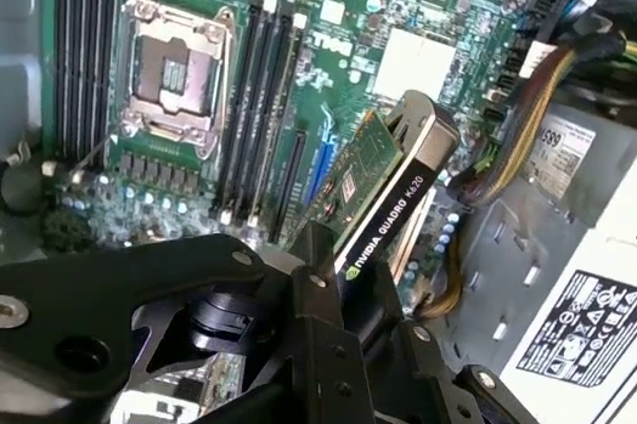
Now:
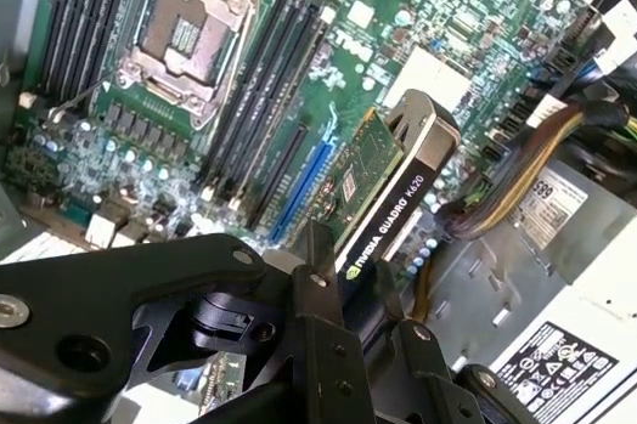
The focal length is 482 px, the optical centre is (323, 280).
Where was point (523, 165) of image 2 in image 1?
[523, 119]
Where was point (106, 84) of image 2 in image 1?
[114, 137]
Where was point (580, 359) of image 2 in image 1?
[623, 301]
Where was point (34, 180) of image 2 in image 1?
[71, 240]
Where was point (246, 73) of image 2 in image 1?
[237, 95]
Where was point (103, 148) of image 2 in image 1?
[124, 196]
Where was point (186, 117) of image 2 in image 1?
[191, 150]
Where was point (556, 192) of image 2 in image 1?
[564, 137]
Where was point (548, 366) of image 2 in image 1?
[590, 315]
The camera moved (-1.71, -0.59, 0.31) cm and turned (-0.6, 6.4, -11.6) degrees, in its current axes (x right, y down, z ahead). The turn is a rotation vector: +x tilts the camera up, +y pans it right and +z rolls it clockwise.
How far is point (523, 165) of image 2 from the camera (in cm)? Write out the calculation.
Match in image 1: (523, 119)
Lens distortion: small
Corrected for the turn = (523, 119) rotated by (0.6, -6.4, 11.6) degrees = (490, 157)
Parallax in x = 490 − 523 = -33 px
Pixels from centre = 490 − 323 = 167 px
Depth = (focal length × move right − pixels from centre × move ahead) / parallax = (482 × (-1.71) − 167 × 0.31) / (-33) = (-824.22 − 51.77) / (-33) = -875.99 / (-33) = 26.5 cm
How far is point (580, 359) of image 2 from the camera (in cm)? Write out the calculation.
Match in image 1: (623, 301)
Lens distortion: small
Corrected for the turn = (623, 301) rotated by (0.6, -6.4, 11.6) degrees = (544, 346)
Parallax in x = 544 − 580 = -36 px
Pixels from centre = 544 − 323 = 221 px
Depth = (focal length × move right − pixels from centre × move ahead) / parallax = (482 × (-1.71) − 221 × 0.31) / (-36) = (-824.22 − 68.51) / (-36) = -892.73 / (-36) = 24.8 cm
